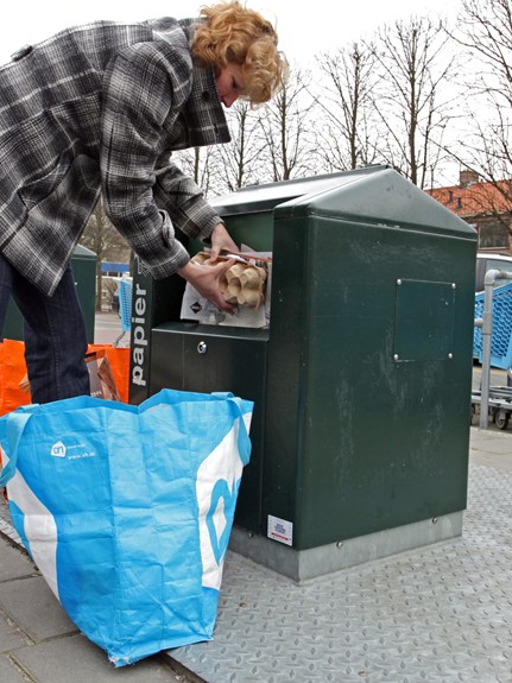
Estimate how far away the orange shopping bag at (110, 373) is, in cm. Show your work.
Opposite edges: (107, 343), (107, 399)
Actual size ≈ 24.7 cm
Size in the image = 399 - 343 = 56 px
Focal length ≈ 740 px
Distance = focal length · actual size / size in the image = 740 · 24.7 / 56 = 326.4 cm
